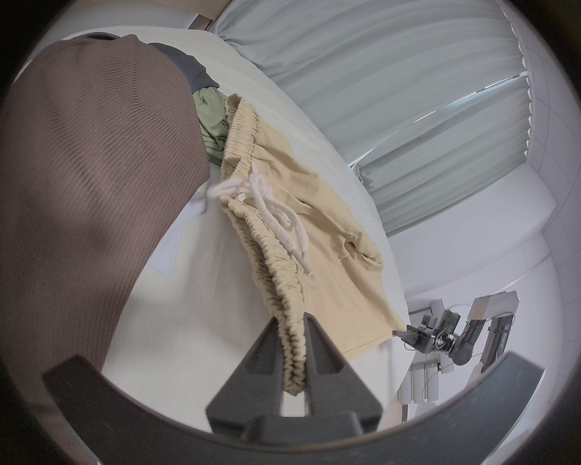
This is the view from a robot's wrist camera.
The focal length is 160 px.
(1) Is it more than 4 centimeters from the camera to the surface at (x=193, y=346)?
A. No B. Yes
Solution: B
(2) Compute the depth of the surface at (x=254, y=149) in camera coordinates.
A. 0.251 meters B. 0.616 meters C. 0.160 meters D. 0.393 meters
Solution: C
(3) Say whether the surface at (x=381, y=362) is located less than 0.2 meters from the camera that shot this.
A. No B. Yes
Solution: A
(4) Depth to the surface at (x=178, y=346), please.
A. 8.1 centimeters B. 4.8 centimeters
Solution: A
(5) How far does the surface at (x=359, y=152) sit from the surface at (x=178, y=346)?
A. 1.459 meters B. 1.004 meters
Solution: A
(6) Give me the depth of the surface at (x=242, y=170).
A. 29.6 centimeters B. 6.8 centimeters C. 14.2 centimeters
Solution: C
